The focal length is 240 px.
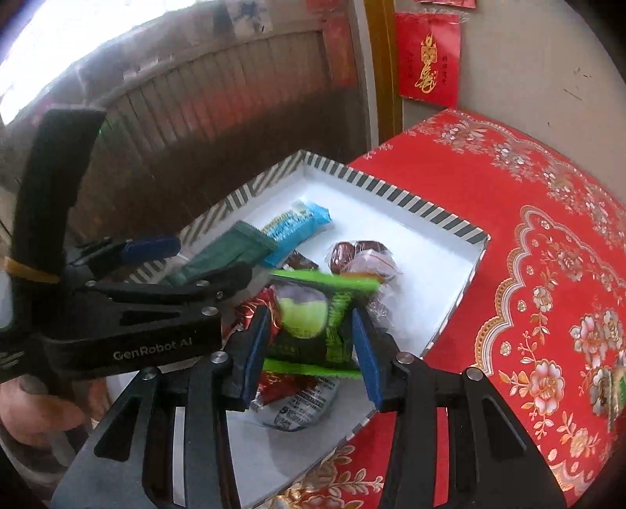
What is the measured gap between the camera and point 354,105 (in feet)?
1.758

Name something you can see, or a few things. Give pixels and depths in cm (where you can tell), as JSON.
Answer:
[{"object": "red cloth", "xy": [547, 254]}, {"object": "blue wrapper", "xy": [302, 223], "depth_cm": 21.1}, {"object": "dark green packet", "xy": [231, 250], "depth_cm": 18.8}]

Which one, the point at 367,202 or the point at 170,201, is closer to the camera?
the point at 367,202

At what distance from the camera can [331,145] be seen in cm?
55.9

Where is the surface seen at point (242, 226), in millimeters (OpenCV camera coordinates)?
(-60, -26, 208)

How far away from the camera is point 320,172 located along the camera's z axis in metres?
0.263

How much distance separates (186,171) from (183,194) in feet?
0.139

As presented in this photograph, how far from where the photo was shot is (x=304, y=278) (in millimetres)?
122

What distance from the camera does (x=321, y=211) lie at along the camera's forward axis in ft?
0.720

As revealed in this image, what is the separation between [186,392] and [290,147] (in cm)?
50.4

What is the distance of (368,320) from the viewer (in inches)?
4.00

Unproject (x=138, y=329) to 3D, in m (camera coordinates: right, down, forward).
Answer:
(-0.066, 0.028, 0.072)

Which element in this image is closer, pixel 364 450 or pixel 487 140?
pixel 364 450

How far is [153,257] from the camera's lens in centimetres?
16.8

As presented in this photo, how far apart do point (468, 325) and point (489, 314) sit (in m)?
0.024

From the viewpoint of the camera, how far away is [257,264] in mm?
187

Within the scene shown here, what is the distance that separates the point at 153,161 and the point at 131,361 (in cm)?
35.7

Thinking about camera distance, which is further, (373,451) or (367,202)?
(367,202)
